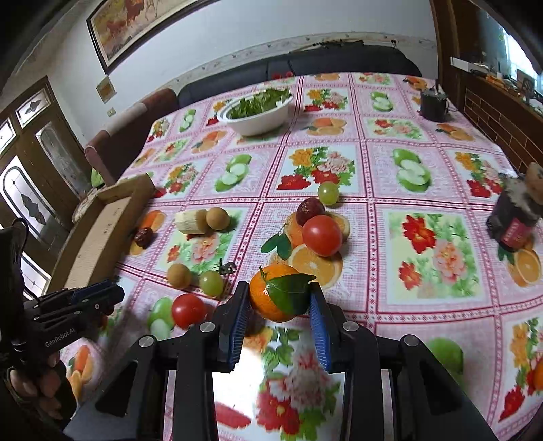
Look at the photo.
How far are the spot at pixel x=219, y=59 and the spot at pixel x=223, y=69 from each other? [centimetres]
about 10.3 centimetres
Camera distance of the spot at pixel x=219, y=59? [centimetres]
about 122.0 centimetres
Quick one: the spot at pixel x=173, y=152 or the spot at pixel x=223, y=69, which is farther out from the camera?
the spot at pixel x=223, y=69
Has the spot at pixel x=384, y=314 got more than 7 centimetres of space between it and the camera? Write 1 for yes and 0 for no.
1
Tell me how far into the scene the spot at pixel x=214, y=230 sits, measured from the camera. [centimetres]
about 23.2 centimetres
